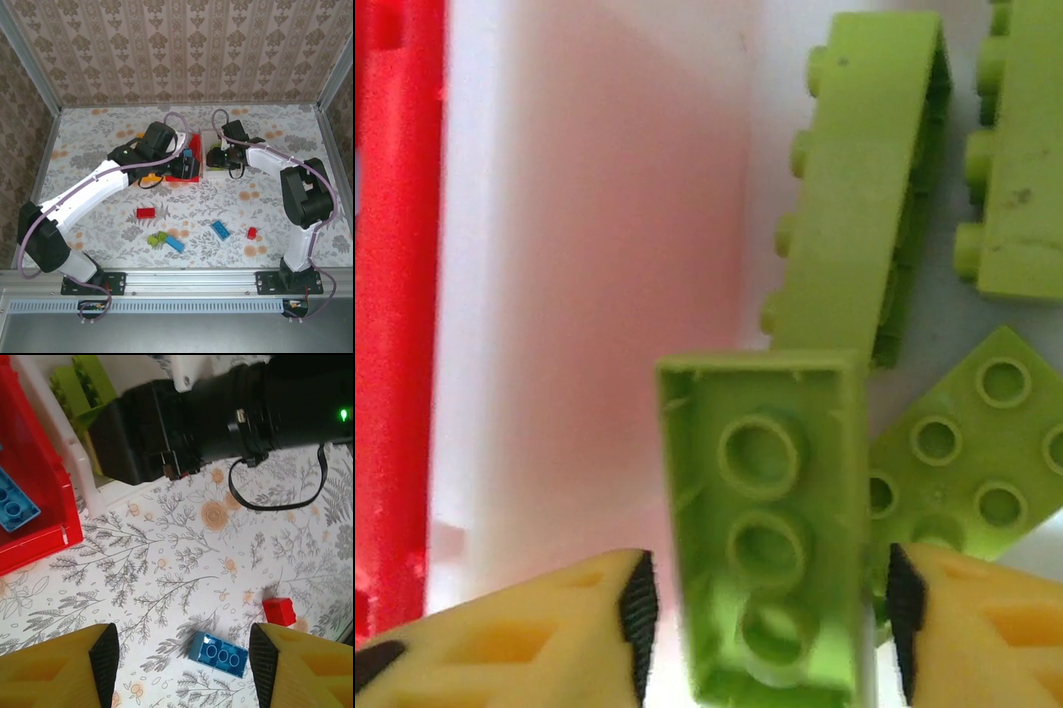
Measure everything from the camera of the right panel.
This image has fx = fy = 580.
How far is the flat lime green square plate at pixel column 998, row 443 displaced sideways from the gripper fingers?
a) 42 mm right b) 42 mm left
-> a
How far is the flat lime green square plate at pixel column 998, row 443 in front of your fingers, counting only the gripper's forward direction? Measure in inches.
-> 0.7 in
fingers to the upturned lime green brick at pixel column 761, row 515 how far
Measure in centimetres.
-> 1.2 cm
